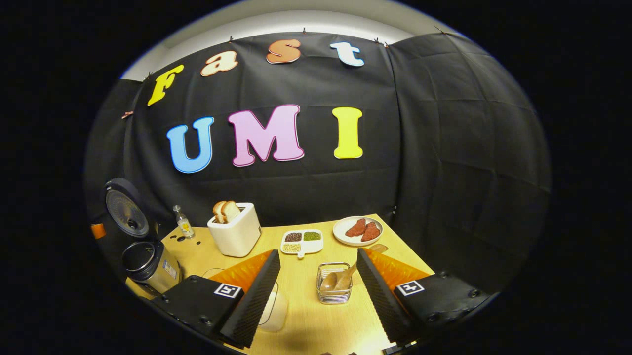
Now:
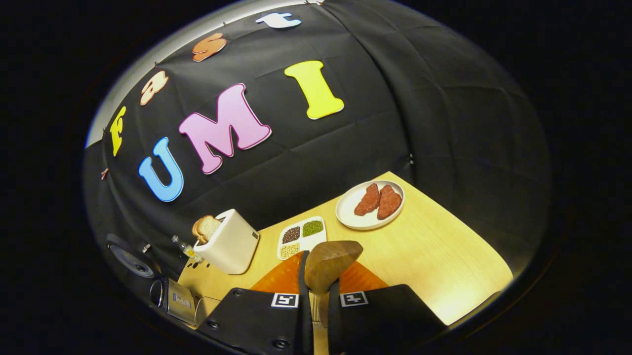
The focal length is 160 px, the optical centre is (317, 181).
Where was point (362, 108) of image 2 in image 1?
[374, 160]
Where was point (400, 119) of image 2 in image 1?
[398, 175]
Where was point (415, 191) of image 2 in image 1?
[392, 231]
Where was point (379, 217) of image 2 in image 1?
[362, 240]
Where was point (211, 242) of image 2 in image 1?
[232, 224]
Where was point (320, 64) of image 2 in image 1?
[360, 113]
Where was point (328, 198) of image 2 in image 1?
[326, 220]
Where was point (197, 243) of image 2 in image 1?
[212, 220]
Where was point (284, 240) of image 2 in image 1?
[287, 240]
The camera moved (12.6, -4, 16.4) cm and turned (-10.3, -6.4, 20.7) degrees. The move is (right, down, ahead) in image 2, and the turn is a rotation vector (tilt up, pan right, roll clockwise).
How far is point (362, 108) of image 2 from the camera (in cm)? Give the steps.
Same point in image 1: (374, 160)
Lens distortion: too large to triangulate
Estimated depth ≈ 63.4 cm
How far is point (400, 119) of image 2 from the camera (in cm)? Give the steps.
Same point in image 1: (398, 175)
Lens distortion: too large to triangulate
Estimated depth ≈ 68.9 cm
